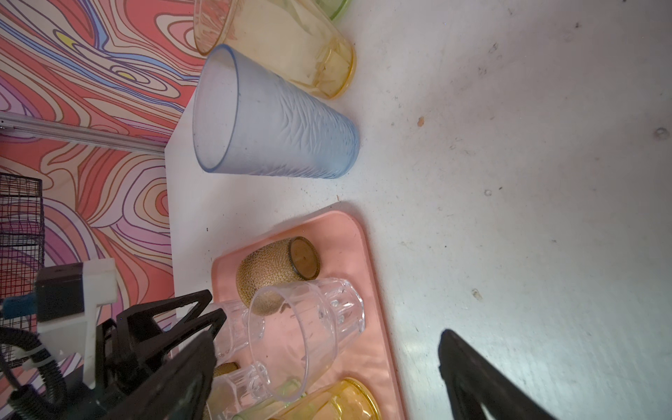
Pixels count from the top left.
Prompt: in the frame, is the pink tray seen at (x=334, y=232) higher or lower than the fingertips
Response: higher

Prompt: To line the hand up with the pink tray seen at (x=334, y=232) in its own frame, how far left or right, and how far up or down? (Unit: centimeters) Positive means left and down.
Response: [-1.6, 5.5]

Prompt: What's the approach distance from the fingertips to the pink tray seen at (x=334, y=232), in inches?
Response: 6.5

